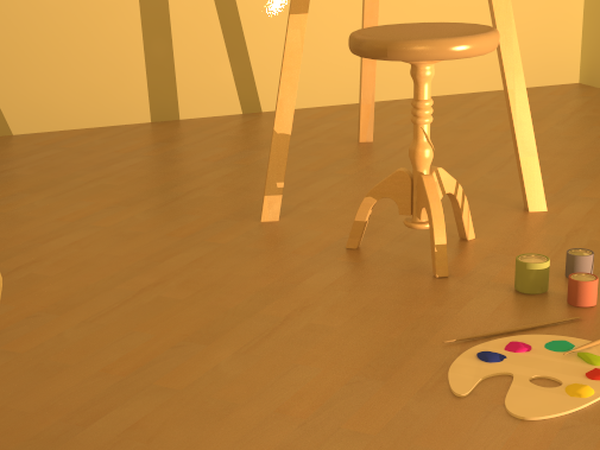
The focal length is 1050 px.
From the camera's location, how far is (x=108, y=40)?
428 centimetres

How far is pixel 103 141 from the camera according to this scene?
13.4 ft

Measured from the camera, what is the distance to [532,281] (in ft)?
7.77

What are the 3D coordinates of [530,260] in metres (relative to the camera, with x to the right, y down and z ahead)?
(0.51, 0.08, 2.39)

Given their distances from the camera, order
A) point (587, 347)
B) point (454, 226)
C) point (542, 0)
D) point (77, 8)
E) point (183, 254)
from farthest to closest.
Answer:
1. point (542, 0)
2. point (77, 8)
3. point (454, 226)
4. point (183, 254)
5. point (587, 347)

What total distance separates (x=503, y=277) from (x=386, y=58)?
574 millimetres

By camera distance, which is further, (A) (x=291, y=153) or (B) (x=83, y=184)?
(A) (x=291, y=153)

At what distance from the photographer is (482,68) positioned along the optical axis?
4824 mm

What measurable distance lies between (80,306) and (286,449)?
2.68 ft

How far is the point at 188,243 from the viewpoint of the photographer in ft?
9.16

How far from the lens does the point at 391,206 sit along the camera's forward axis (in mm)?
3095

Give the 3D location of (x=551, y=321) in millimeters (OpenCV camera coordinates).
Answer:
(513, 198, 2208)

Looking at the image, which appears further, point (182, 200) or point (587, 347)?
point (182, 200)

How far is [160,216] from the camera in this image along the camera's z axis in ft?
10.0

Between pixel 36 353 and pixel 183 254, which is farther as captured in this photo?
pixel 183 254

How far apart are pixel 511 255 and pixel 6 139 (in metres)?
2.33

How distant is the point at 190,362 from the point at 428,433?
0.52 meters

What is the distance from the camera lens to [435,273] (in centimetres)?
250

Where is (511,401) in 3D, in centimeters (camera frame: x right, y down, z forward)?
(37, 31, 187)

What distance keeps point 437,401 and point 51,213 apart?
162 cm

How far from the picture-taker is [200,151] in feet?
12.7

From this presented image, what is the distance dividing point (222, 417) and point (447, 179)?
1068 mm

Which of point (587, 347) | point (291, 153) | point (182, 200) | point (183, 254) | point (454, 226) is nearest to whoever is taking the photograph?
point (587, 347)
